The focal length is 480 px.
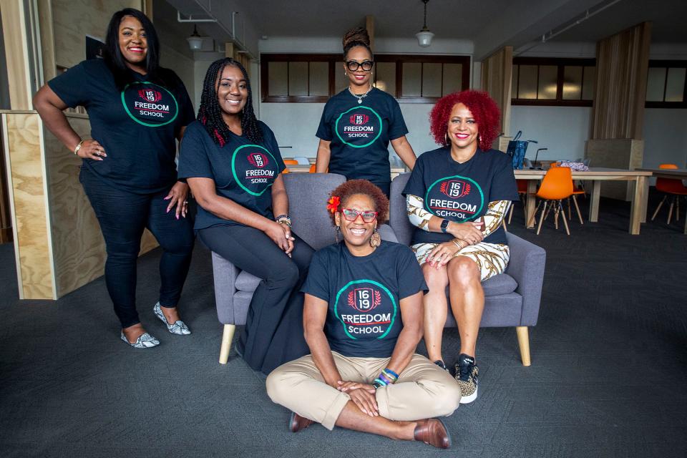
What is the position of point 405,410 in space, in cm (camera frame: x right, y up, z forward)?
(22, -65, 173)

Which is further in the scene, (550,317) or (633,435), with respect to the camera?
(550,317)

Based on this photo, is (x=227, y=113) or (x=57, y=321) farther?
(x=57, y=321)

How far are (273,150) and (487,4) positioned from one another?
23.4 feet

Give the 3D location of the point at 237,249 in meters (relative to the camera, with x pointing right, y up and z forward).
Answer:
(-0.49, -0.10, 2.26)

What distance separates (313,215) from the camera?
2.75 meters

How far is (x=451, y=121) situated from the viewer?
2525mm

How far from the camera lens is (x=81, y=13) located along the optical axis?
3768 millimetres

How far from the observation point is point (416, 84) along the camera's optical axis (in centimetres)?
1070

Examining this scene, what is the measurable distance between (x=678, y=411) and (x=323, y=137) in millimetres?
2260

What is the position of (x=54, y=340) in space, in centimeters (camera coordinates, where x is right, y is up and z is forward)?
(-165, -64, 276)

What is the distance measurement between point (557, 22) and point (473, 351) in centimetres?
696

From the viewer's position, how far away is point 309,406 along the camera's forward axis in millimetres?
1767

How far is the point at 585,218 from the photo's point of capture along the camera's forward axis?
7402 millimetres

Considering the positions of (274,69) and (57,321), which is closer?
(57,321)

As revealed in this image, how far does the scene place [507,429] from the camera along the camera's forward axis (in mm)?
1906

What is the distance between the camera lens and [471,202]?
2459 mm

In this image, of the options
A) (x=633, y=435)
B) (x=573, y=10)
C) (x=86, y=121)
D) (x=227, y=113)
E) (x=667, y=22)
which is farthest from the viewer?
(x=667, y=22)

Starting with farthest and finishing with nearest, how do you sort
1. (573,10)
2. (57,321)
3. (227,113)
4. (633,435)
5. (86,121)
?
(573,10)
(86,121)
(57,321)
(227,113)
(633,435)

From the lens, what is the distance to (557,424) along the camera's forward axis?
195 centimetres

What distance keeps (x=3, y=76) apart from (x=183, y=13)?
7.21ft

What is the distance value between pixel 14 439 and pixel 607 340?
2.95 m

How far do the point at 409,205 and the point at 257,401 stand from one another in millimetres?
1236
